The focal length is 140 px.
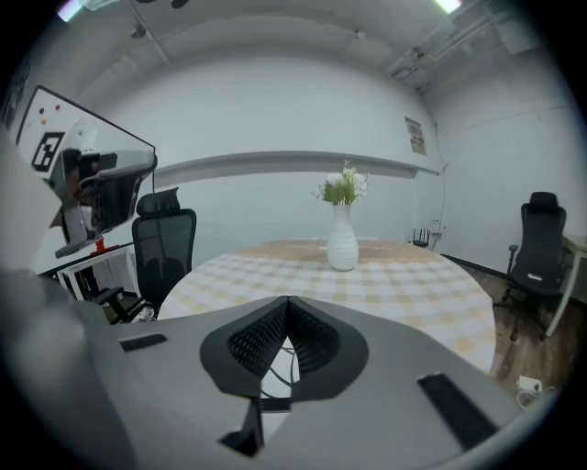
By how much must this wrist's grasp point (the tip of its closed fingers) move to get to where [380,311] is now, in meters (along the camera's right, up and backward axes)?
(0.176, -0.104, -0.110)

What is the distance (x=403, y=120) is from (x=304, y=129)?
1521 mm

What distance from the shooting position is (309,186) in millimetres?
1376

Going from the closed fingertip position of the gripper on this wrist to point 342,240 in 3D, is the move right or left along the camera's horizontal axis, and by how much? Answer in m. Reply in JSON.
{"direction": "right", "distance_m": 0.155}

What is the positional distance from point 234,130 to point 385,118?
1765mm

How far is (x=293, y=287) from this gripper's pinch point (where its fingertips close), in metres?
0.259

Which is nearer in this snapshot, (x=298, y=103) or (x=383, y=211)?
(x=298, y=103)

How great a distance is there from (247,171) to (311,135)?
2.318 feet

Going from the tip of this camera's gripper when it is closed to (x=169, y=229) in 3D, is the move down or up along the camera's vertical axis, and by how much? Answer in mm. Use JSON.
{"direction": "up", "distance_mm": 53}

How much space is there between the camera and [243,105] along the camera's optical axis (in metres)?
1.010

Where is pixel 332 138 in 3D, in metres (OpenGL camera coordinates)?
(0.398, 0.904, -1.189)

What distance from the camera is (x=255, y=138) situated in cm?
108.5

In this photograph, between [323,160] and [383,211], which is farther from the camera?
[383,211]

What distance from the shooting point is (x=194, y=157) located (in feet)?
3.346

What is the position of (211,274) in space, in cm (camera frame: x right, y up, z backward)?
(-28.7, -16.0, -44.0)

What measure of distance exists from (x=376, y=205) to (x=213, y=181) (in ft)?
6.048

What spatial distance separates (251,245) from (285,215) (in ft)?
1.508

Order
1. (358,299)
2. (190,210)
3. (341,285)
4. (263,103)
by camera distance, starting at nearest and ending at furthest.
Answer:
(358,299) → (341,285) → (190,210) → (263,103)

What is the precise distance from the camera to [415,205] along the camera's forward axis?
5.390 feet

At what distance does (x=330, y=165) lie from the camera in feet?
4.521

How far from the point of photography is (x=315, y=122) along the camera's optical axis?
1.141 meters

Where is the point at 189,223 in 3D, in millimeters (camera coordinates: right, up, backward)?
(-606, 38, -709)

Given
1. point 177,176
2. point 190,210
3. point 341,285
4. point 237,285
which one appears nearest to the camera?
point 341,285

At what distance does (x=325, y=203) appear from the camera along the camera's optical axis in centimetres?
142.4

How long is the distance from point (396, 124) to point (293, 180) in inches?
63.52

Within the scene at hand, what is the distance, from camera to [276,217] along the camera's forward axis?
4.481ft
